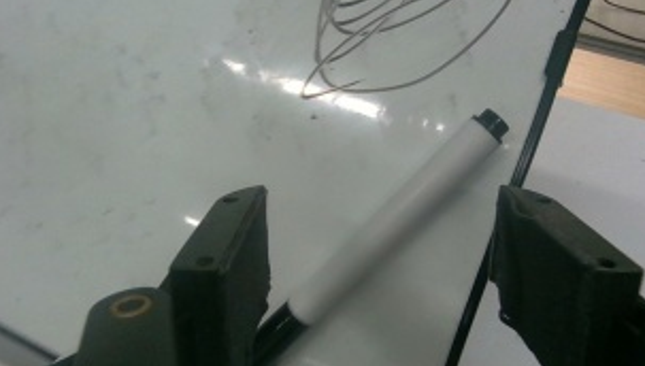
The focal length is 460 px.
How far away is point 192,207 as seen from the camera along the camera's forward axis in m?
0.150

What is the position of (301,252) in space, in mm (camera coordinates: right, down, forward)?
(-6, 21, 138)

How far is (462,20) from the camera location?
0.418ft

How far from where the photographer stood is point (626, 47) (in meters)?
1.531

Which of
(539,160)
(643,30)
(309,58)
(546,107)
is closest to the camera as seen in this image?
(546,107)

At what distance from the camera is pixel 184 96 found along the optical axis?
0.500 feet

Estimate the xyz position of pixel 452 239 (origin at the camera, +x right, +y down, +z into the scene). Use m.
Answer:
(0.036, 0.016, 0.126)

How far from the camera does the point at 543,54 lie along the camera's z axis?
0.396 feet

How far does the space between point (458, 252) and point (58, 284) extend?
0.450 feet

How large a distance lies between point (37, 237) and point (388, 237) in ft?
0.416

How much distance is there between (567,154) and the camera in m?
0.266

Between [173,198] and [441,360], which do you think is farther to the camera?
[173,198]

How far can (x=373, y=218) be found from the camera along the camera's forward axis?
0.434 ft

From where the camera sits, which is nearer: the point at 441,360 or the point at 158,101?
the point at 441,360

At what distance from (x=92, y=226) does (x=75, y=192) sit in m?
0.014

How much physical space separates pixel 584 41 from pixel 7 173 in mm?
1751

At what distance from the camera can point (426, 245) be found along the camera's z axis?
0.128m
